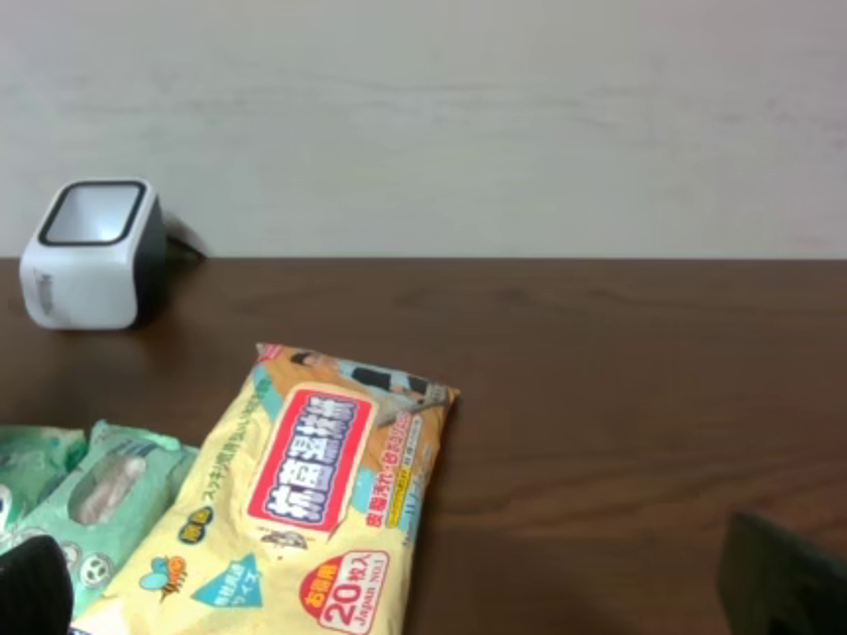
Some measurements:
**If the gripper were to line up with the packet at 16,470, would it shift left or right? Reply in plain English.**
To center on the packet at 16,470, the arm must translate left.

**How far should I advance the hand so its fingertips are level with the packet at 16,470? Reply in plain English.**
The remaining forward travel before the fingers are even with the packet at 16,470 is 18.5 cm.

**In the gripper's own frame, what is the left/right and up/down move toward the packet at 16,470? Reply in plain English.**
The alignment correction needed for the packet at 16,470 in the gripper's own frame is 17.9 cm left and 11.1 cm down.

